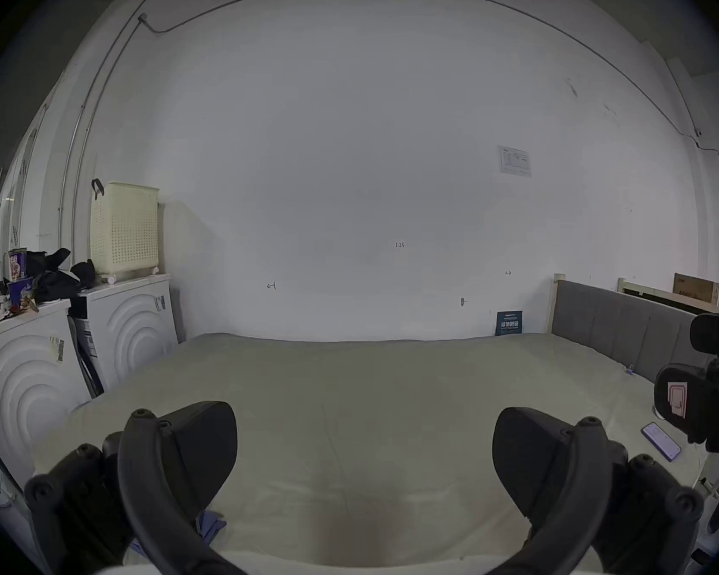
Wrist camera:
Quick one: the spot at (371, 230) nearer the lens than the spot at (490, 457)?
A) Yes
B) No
B) No
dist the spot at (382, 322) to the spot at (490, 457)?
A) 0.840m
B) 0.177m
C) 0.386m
A) 0.840m
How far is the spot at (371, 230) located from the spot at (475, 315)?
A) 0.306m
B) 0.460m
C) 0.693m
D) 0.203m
C) 0.693m
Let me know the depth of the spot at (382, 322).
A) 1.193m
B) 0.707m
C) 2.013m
A) 1.193m
